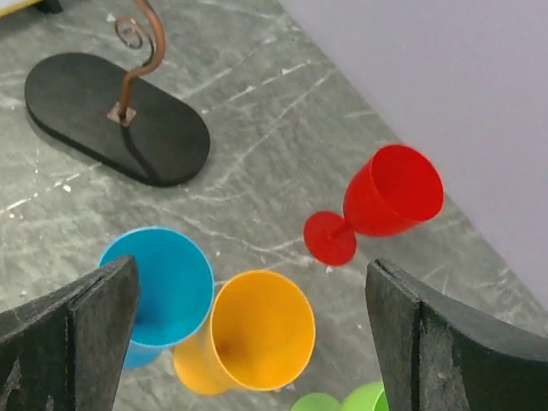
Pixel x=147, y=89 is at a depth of 54.6 cm.
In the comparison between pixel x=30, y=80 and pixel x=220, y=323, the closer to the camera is pixel x=220, y=323.
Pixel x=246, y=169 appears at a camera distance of 57.3 cm.
